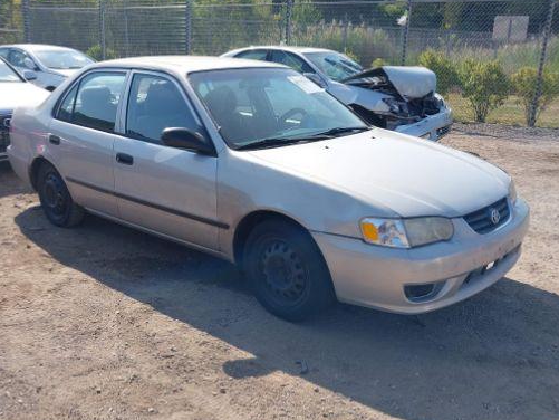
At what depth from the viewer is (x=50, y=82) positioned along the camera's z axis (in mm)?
12554

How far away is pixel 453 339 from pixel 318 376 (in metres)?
0.97

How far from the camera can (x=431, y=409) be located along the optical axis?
3.24m

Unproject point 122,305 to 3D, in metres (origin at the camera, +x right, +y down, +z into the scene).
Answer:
(-1.09, 0.66, 4.42)

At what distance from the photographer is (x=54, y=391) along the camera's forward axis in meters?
3.41

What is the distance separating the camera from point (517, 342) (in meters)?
3.93

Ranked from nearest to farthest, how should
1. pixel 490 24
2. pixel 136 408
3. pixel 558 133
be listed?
pixel 136 408
pixel 558 133
pixel 490 24

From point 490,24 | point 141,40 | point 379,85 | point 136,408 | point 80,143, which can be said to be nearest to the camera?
point 136,408

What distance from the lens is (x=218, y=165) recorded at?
4.27 metres

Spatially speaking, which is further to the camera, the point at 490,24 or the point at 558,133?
the point at 490,24

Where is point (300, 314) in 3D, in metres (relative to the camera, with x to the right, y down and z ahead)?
(0.13, 0.66, 4.02)

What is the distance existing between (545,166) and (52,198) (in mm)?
6495

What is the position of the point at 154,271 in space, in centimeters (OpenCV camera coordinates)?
(-98, 49, 501)

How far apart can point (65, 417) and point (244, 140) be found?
2114mm

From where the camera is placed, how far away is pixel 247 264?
4267mm

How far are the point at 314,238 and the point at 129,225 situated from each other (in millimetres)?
1937

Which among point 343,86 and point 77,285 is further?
point 343,86

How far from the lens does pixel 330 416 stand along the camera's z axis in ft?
10.5

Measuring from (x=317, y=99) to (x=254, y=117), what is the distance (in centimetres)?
75

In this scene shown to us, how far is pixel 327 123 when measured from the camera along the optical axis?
4919 millimetres

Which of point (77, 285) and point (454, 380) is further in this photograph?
point (77, 285)

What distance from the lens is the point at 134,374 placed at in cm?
356

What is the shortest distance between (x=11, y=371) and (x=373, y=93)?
261 inches
